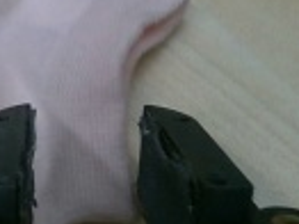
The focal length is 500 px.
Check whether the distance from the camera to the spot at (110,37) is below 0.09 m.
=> No
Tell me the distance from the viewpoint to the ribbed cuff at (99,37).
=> Roughly 0.119 m
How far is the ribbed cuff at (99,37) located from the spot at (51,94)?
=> Roughly 0.023 m
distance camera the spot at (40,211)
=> Roughly 0.112 m
